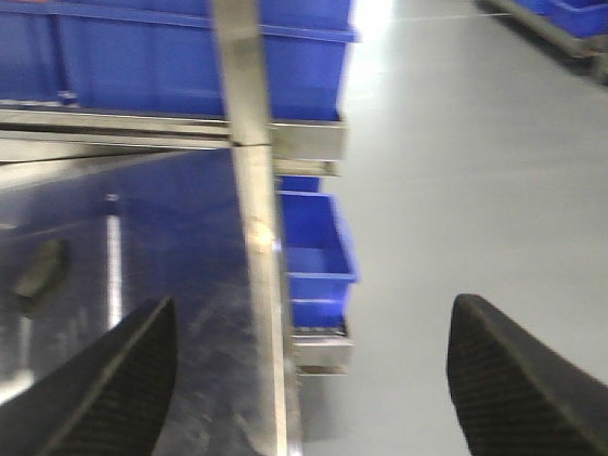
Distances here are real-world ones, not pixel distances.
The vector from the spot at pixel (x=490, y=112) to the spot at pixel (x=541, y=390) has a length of 300.8 centimetres.
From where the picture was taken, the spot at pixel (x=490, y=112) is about 285.4 centimetres away.
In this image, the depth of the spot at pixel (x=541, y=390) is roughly 8.1 centimetres.
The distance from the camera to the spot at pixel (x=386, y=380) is 148.0 centimetres.
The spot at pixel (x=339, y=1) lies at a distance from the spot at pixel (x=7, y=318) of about 63.8 centimetres.
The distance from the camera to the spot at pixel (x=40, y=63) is 88.5 centimetres.
